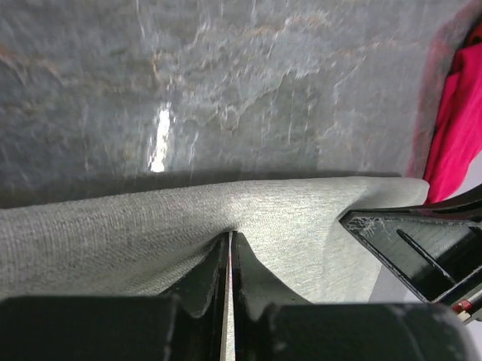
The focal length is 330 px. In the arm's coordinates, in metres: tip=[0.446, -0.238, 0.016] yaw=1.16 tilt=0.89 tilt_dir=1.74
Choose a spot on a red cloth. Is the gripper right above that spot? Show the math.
Red cloth: at (465, 120)
Spot straight below the gripper: (223, 237)
Error right in the picture ≈ 0.361 m
Error up in the picture ≈ 0.005 m
Picture right, in the arm's axes = (cos(yaw), sin(yaw)) = (cos(1.16), sin(1.16)) = (0.399, 0.917)
Picture up, in the arm's axes = (-sin(yaw), cos(yaw)) = (-0.917, 0.399)
Move = error right × picture right + error up × picture up = 0.361 × (0.399, 0.917) + 0.005 × (-0.917, 0.399) = (0.139, 0.333) m
New position = tip + move = (0.446, -0.238) + (0.139, 0.333) = (0.585, 0.095) m
Length of the move = √(0.139² + 0.333²) = 0.361 m
Lined up (within 0.02 m)? 0.361 ≥ 0.02, so no
